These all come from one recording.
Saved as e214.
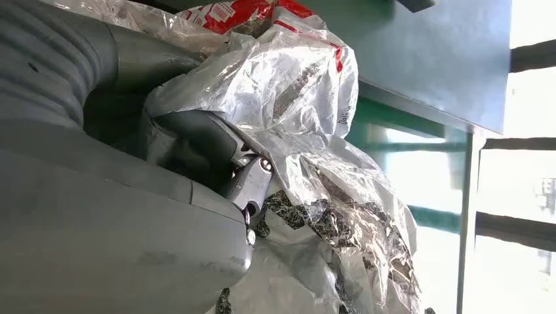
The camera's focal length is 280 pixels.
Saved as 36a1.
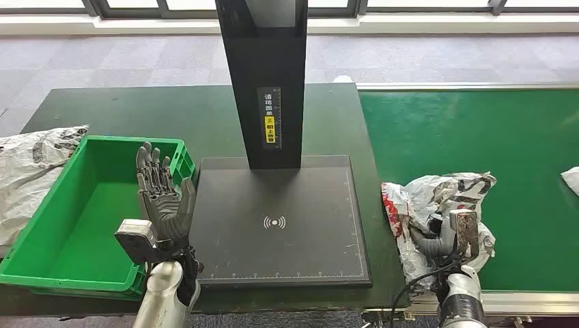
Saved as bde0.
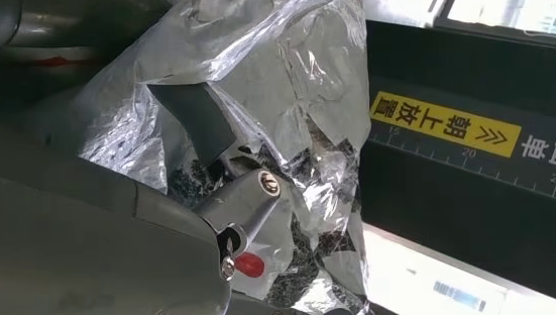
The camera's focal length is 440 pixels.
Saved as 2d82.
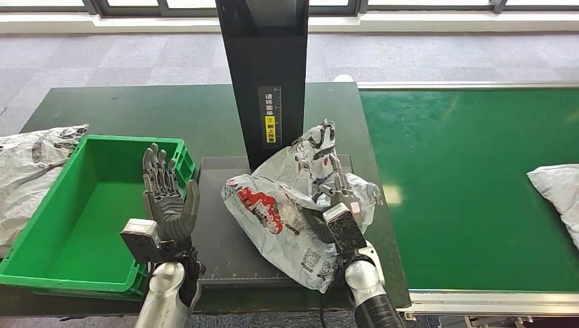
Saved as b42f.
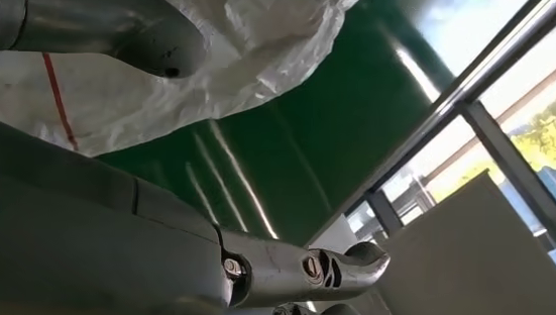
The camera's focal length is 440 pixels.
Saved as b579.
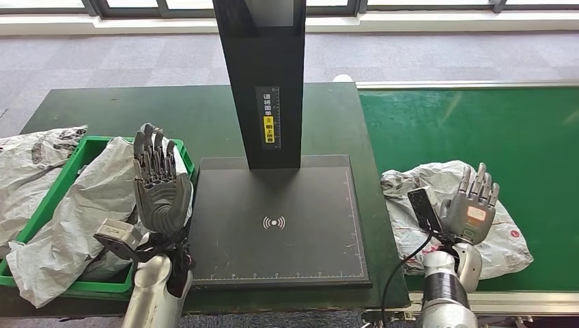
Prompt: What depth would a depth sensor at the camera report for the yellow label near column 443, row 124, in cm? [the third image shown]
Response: 28

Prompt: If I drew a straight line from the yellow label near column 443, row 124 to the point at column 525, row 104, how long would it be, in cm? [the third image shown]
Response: 5

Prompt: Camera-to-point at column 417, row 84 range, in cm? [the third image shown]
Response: 29

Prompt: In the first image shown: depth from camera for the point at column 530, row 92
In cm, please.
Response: 172

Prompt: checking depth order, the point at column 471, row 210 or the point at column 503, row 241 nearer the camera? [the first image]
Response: point at column 471, row 210

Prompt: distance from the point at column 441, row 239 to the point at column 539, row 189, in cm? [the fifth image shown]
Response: 36

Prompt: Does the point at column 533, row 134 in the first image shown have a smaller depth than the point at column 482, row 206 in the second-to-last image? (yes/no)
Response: No.

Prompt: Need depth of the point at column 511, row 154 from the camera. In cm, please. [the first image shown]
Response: 174

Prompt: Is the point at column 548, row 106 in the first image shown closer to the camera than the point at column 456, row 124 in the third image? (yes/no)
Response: No.

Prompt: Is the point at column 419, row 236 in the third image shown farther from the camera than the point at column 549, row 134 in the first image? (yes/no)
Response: No.

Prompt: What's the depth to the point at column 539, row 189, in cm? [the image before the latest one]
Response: 145

